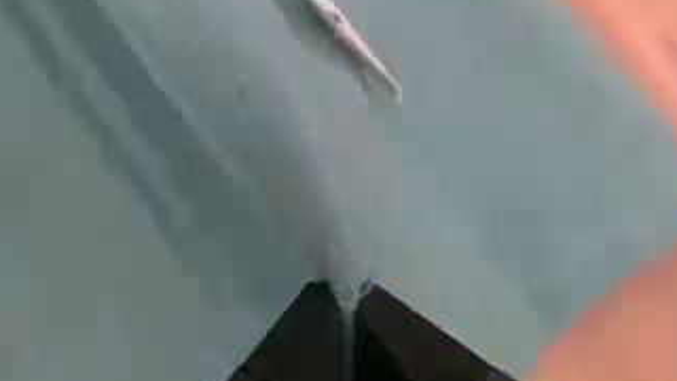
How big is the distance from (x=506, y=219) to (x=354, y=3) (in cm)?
8.1

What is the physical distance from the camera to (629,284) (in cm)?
21.3

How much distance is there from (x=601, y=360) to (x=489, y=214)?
0.052m

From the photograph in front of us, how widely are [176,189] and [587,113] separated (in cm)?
13.0

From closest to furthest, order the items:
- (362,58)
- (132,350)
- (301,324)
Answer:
(301,324), (132,350), (362,58)

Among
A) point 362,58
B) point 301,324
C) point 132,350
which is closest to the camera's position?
point 301,324

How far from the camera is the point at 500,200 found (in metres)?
0.211

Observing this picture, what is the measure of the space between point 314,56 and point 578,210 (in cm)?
9.3

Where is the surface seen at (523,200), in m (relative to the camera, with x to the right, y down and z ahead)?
(0.055, 0.003, 0.213)

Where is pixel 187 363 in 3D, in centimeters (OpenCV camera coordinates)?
(-4.1, 4.7, 18.4)

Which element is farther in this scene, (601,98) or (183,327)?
(601,98)

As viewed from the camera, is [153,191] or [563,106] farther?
[563,106]

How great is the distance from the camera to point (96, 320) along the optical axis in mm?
183

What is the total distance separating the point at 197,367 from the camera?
18.4 centimetres

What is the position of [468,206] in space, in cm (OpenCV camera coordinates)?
(3.8, 0.5, 20.9)

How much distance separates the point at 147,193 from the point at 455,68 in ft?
0.336

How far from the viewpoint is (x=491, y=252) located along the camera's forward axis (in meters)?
0.207

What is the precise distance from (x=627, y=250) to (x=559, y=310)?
0.097ft

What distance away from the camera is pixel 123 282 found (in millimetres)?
186

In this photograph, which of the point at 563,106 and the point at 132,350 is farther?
the point at 563,106

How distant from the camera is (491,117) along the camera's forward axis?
8.55 inches

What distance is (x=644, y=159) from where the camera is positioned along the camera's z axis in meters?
0.224

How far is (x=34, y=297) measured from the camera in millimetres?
182
